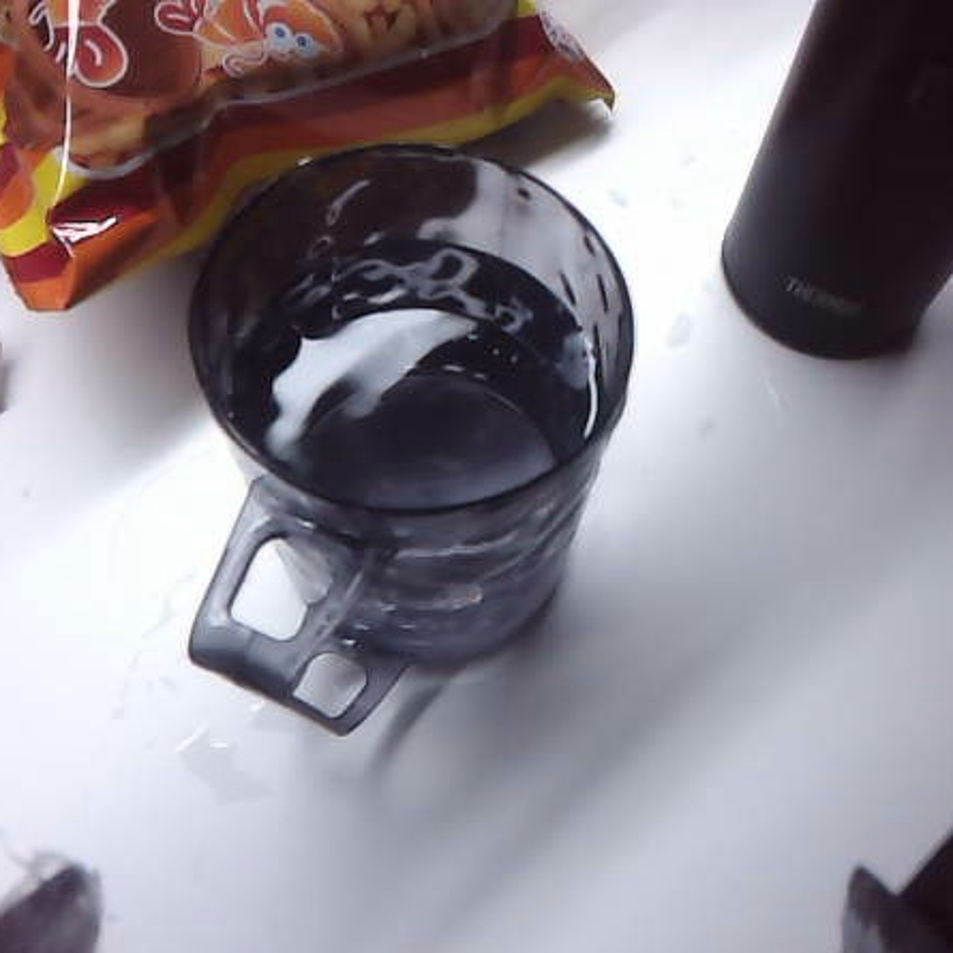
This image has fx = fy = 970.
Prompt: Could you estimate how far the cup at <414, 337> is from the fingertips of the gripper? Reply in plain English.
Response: 137 mm from the fingertips.

